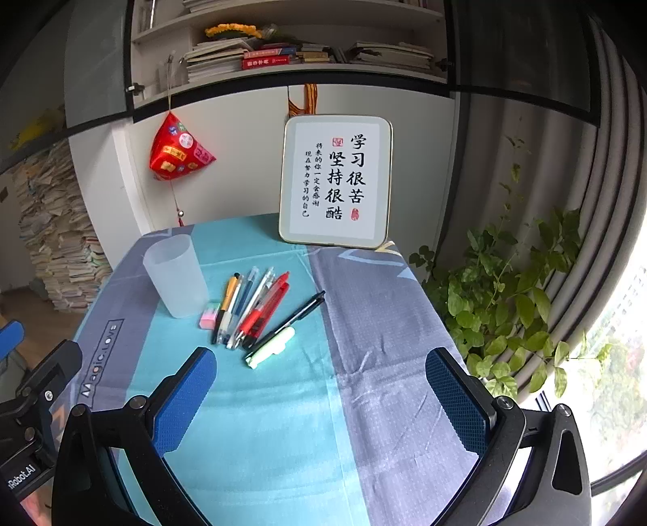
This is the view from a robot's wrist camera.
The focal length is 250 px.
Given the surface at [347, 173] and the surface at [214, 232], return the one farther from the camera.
The surface at [214, 232].

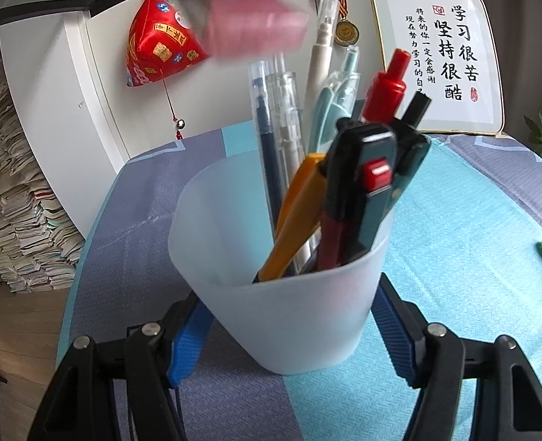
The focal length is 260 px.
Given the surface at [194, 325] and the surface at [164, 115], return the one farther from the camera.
The surface at [164, 115].

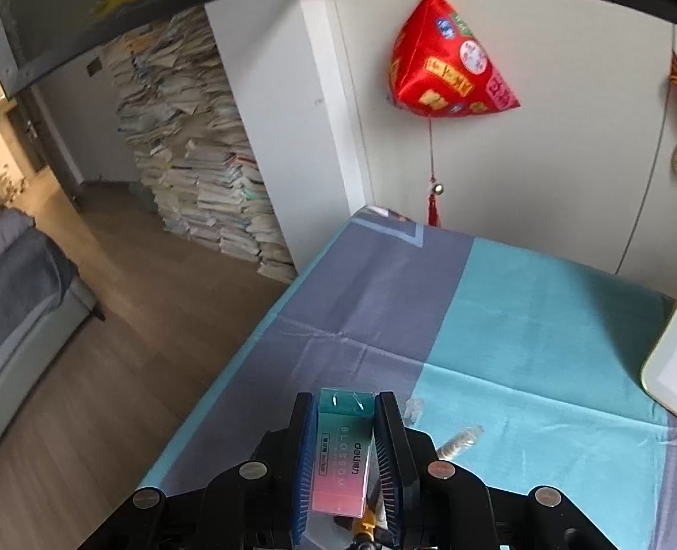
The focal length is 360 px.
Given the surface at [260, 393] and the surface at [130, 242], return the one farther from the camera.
The surface at [130, 242].

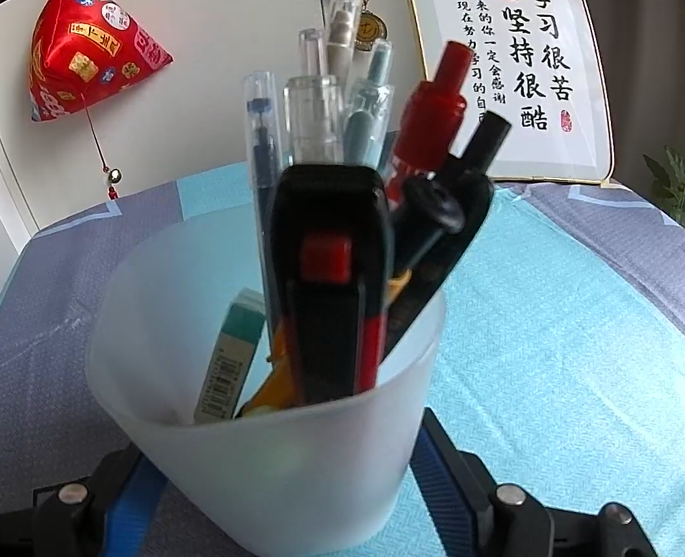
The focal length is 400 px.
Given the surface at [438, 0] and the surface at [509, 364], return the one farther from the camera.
The surface at [438, 0].

